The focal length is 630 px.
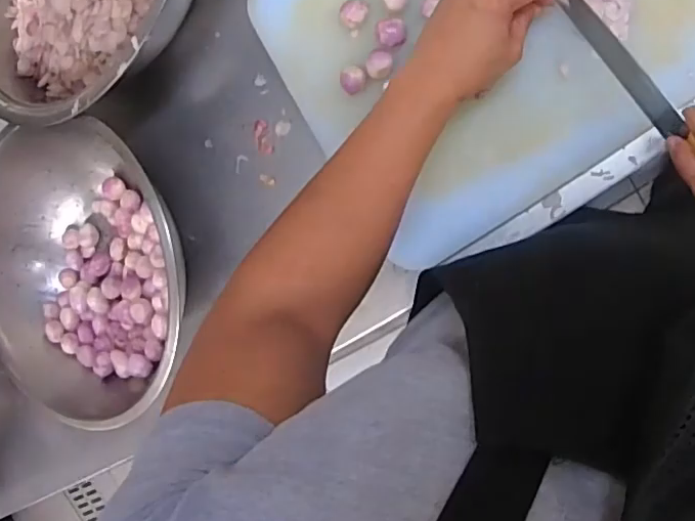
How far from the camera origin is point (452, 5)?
17.92 inches

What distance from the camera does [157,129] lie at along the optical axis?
2.256 feet

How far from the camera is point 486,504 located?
20.1 centimetres

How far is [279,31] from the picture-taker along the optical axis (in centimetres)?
58.8

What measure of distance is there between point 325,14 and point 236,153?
0.175 metres

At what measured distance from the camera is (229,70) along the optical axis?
0.658m

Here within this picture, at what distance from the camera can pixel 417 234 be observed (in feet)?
1.945

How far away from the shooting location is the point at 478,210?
57.6 cm

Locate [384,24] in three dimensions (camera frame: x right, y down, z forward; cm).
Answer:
(2.9, -21.0, 54.0)

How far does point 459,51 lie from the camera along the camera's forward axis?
44.8 centimetres

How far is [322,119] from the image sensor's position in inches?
22.94

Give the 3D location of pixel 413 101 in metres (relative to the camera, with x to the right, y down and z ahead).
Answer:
(0.047, -0.115, 0.448)

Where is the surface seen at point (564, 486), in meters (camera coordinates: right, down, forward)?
(0.072, 0.084, 0.208)
